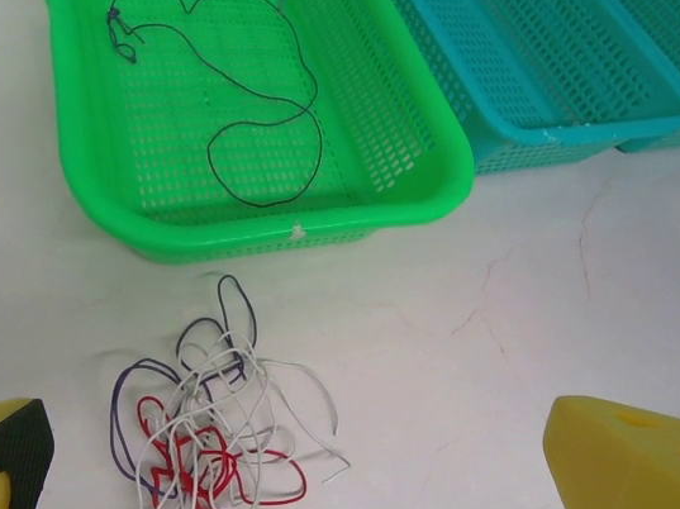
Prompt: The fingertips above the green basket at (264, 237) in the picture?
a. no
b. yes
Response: a

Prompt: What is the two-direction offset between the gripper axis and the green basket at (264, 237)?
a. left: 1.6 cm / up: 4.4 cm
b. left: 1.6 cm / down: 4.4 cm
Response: b

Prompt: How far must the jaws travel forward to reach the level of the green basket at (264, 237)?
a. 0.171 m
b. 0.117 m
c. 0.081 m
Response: a

